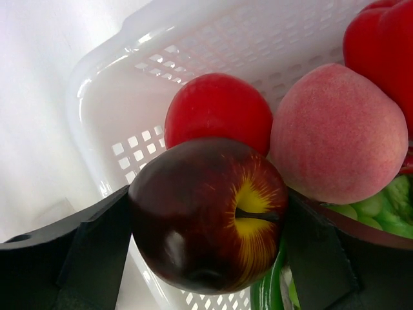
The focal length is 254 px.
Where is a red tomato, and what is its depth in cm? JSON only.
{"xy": [216, 115], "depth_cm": 15.1}
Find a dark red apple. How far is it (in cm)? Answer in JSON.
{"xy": [206, 207], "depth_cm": 10.1}
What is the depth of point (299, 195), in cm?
12.4
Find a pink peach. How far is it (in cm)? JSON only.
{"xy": [339, 132], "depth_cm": 12.0}
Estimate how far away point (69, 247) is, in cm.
7.7
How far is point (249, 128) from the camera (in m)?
0.15
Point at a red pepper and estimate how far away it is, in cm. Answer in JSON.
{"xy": [380, 39], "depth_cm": 12.6}
